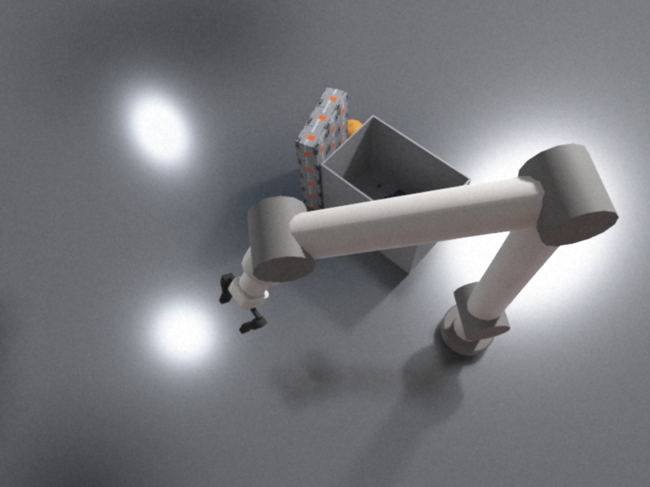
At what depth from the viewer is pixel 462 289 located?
1.113 metres

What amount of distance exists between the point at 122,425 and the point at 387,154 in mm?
946

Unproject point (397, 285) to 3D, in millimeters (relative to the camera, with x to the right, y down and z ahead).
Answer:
(189, 109, 1321)

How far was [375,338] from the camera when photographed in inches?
49.63

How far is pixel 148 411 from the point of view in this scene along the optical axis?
1.204 meters

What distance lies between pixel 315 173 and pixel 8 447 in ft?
3.169

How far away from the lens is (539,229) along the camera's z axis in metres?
0.677

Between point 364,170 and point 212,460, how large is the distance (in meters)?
0.859

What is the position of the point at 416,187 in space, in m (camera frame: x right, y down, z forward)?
(0.250, -0.153, 1.392)

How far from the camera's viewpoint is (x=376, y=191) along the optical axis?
1446mm

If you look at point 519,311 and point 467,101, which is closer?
point 519,311

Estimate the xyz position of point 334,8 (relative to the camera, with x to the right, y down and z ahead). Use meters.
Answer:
(0.033, -0.829, 1.790)

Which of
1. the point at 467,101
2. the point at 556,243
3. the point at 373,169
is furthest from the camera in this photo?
the point at 467,101

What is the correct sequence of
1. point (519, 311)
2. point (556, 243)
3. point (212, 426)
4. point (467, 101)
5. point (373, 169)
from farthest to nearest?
point (467, 101), point (373, 169), point (519, 311), point (212, 426), point (556, 243)

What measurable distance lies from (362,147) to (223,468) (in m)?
0.860

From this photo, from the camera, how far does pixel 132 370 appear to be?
1248 millimetres

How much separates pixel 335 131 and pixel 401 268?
395 mm

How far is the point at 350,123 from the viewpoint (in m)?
1.476

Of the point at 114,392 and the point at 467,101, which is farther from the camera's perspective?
the point at 467,101

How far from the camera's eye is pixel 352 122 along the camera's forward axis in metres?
1.465

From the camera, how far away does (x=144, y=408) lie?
1.207m

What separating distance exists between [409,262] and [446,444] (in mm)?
432

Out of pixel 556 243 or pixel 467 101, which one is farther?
pixel 467 101
